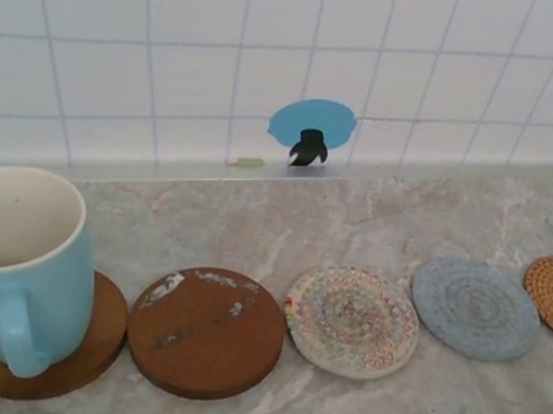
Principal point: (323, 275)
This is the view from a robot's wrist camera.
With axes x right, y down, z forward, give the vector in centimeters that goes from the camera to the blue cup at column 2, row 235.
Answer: (-19.3, -2.4, 33.9)
